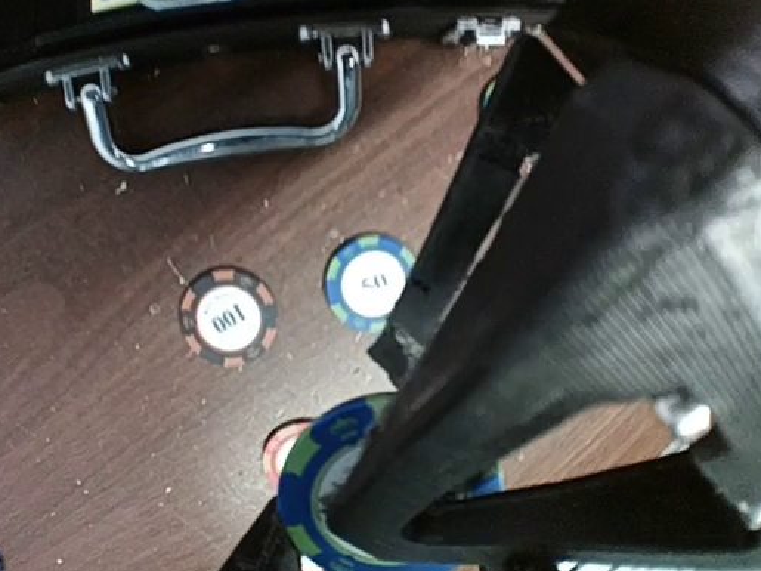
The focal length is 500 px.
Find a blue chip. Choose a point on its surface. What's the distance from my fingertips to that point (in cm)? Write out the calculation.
Where the fingertips would meet: pixel (390, 521), depth ≈ 9.3 cm
Blue chip: pixel (367, 271), depth ≈ 20.3 cm
Ahead = object depth - fingertip depth = 20.3 - 9.3 = 11.0 cm
Right of the fingertips ≈ -0.8 cm
Down from the fingertips ≈ -5.0 cm
Total distance = √(ahead² + right² + down²) = √(11.0² + (-0.8)² + (-5.0)²) = 12.1 cm
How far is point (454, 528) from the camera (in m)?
0.07
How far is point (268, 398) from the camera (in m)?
0.20
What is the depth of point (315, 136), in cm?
18.5
